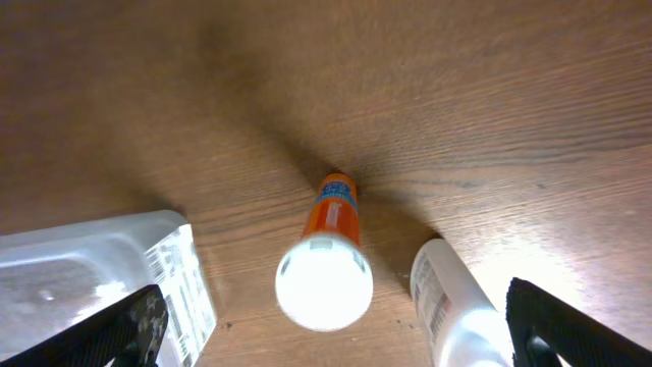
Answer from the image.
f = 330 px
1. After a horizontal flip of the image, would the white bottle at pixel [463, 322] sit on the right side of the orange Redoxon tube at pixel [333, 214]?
no
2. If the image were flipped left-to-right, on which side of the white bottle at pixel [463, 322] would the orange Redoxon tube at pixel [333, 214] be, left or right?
right
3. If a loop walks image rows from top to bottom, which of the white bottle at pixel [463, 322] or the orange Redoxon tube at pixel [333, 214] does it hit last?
the white bottle
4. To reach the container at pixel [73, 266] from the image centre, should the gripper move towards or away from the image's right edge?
away from
